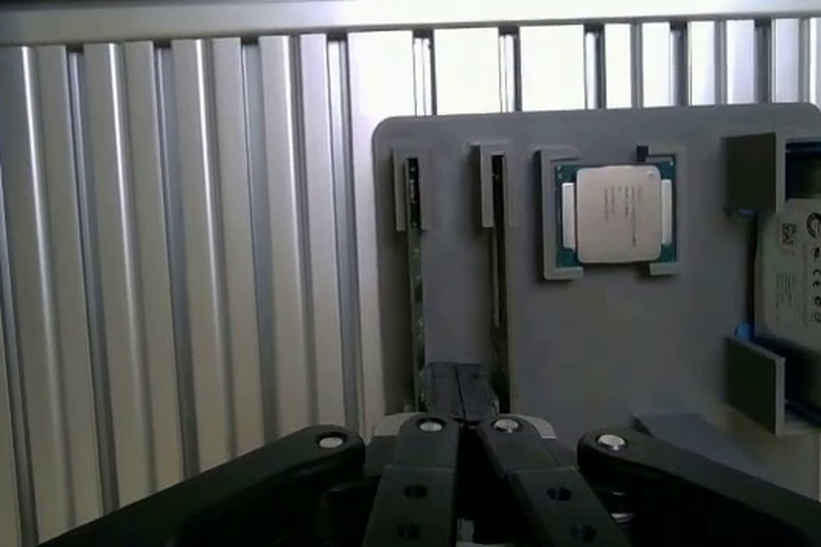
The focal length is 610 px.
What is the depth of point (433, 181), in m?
0.280
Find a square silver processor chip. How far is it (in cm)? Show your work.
Pixel: (618, 198)
Edges: (617, 167), (620, 262)
Apparent size = sqrt((620 - 617)^2 + (262 - 167)^2) = 95 px
Actual size ≈ 4.2 cm
Depth = focal length * actual size / apparent size = 610 * 4.2 / 95 = 27.0 cm
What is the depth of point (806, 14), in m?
0.288
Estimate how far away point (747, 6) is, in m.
0.286
